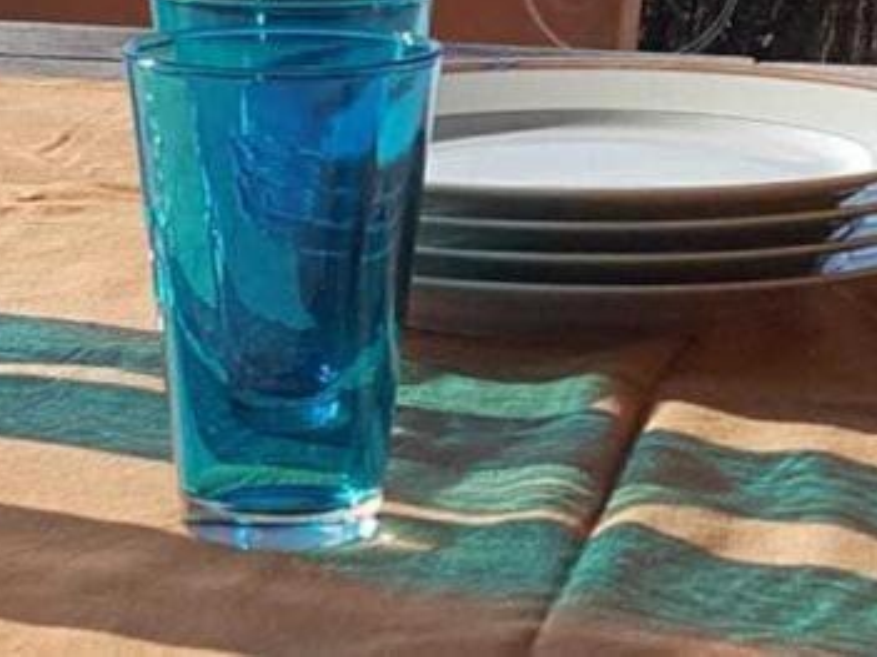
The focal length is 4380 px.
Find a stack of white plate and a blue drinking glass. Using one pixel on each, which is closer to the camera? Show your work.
Stack of white plate: at (678, 188), depth ≈ 164.3 cm
Blue drinking glass: at (283, 266), depth ≈ 141.6 cm
Compare the depths: 141.6 < 164.3
Closer: blue drinking glass
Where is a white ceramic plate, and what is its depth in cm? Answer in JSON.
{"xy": [680, 141], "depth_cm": 188.6}
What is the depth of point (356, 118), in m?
1.408
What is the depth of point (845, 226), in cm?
167.3
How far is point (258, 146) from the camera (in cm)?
140.7
